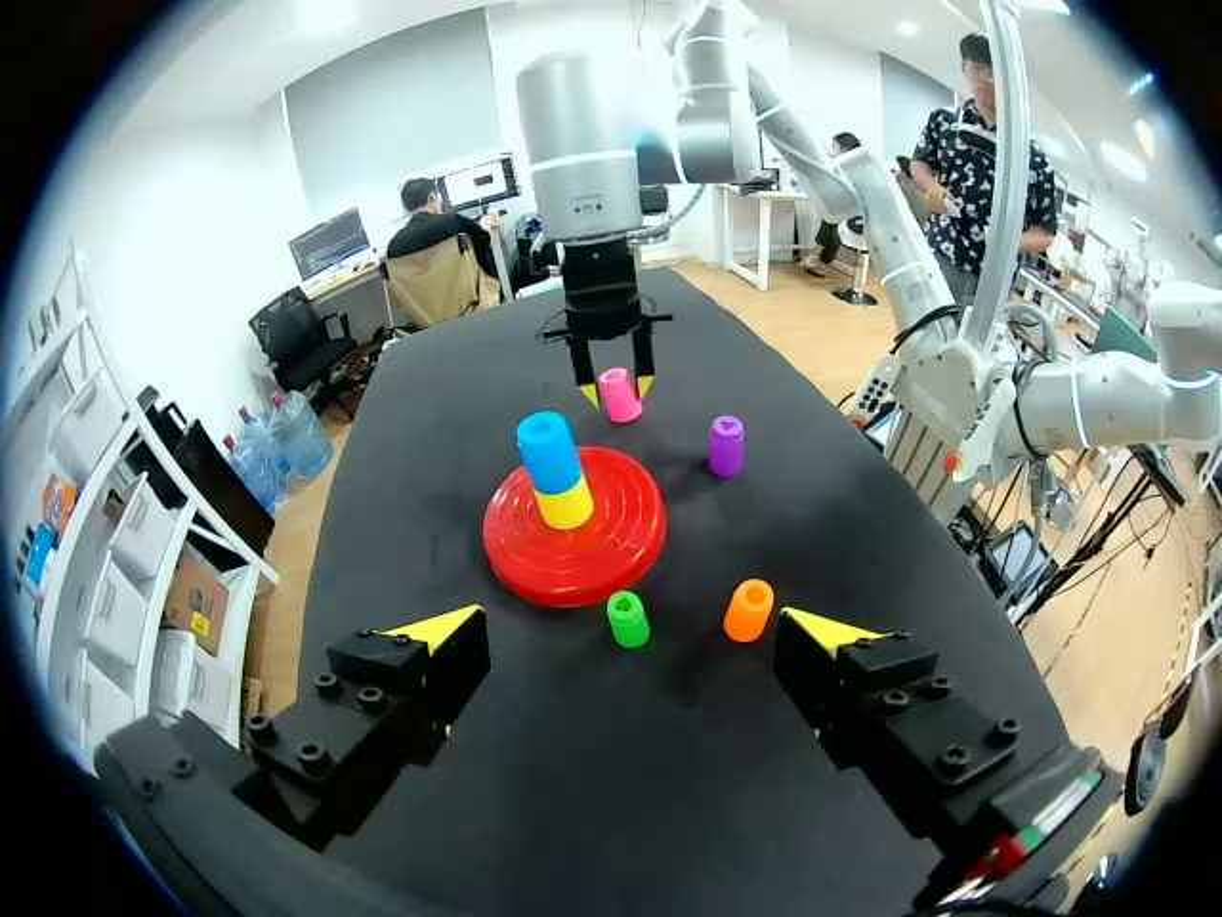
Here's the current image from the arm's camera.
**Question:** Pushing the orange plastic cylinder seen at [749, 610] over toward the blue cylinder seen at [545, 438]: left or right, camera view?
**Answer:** left

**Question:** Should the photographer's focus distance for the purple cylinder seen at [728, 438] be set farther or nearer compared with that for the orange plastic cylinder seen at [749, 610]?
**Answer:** farther

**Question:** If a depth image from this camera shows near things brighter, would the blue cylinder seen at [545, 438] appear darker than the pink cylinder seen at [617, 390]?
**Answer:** no

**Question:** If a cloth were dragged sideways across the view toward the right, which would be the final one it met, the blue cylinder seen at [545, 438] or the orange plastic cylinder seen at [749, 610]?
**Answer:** the orange plastic cylinder

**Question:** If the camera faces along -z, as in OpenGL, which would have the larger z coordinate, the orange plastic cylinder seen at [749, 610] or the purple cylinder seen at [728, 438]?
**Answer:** the orange plastic cylinder

